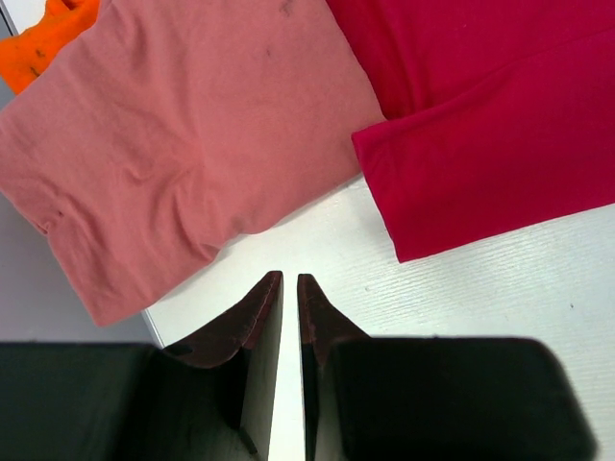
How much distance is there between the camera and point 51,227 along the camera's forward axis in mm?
309

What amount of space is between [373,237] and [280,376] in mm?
159

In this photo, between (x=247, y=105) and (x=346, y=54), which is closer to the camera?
(x=346, y=54)

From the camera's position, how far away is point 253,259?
0.32m

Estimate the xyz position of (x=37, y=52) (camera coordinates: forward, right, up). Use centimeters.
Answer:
(30.0, -21.5, 14.9)

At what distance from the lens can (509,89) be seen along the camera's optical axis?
0.22 metres

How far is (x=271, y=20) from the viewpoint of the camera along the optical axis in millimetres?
217

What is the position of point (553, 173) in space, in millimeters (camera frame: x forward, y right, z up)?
(224, 151, 38)

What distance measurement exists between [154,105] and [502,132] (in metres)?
0.24

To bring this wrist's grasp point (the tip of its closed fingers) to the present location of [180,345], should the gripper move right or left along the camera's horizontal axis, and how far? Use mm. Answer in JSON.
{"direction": "left", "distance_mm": 19}

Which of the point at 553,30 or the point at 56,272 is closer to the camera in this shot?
the point at 553,30

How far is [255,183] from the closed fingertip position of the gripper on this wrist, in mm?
112

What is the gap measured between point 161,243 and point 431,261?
0.20 meters

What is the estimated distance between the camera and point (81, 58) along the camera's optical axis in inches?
9.99

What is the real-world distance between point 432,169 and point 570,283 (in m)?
0.12

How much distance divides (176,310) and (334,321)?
308 millimetres

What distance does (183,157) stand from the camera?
288 mm

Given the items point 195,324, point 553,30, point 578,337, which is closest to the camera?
point 553,30

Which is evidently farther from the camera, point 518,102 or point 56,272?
point 56,272

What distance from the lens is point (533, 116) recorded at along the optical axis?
0.22 meters

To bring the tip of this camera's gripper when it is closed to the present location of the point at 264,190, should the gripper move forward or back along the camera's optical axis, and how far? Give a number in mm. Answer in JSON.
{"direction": "forward", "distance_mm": 97}

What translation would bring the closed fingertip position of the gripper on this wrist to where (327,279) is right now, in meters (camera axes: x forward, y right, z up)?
(0.151, 0.024, -0.017)

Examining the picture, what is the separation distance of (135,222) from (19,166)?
10.7cm

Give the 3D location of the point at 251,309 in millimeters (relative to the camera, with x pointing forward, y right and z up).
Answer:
(101, -14, -20)

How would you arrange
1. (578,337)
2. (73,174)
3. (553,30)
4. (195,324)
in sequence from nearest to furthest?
1. (553,30)
2. (578,337)
3. (73,174)
4. (195,324)

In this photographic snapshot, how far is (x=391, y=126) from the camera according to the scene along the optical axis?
0.710ft

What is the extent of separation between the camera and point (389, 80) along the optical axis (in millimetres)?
239
